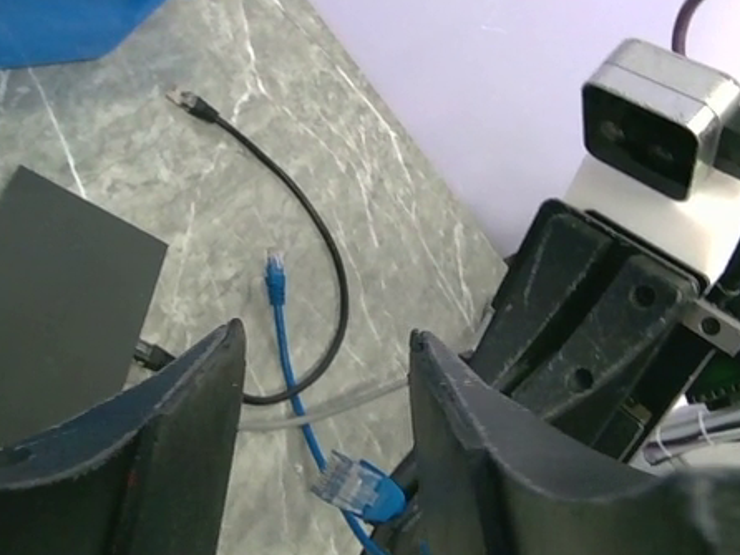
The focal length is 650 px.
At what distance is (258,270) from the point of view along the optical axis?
0.50m

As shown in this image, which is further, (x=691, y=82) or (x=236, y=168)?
(x=236, y=168)

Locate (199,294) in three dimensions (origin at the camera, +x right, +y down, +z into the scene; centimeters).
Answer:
(-11.9, 1.1, 45.0)

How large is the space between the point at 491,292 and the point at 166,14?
43.9 centimetres

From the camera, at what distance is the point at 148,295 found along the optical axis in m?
0.39

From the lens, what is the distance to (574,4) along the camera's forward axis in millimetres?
647

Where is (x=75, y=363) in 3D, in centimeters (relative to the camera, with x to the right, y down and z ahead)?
(-15.8, 4.6, 34.3)

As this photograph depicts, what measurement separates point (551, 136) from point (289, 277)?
1.199 ft

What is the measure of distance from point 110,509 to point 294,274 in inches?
17.91

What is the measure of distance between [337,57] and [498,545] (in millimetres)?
712

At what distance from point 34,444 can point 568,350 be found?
0.562 ft

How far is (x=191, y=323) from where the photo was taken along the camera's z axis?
17.16 inches

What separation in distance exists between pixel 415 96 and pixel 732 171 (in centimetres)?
57.8

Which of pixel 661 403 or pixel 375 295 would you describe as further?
pixel 375 295

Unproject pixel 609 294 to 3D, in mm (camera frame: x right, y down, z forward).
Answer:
(78, 5, 212)

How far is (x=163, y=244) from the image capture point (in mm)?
416

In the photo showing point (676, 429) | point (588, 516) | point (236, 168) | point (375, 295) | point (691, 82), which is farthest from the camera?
point (676, 429)

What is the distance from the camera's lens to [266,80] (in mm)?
609

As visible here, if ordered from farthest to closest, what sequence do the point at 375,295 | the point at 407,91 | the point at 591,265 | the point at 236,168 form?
the point at 407,91
the point at 375,295
the point at 236,168
the point at 591,265

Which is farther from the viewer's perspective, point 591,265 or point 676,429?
point 676,429

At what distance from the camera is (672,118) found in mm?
191

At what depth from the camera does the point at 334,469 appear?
0.17 metres

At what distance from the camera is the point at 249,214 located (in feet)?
1.70
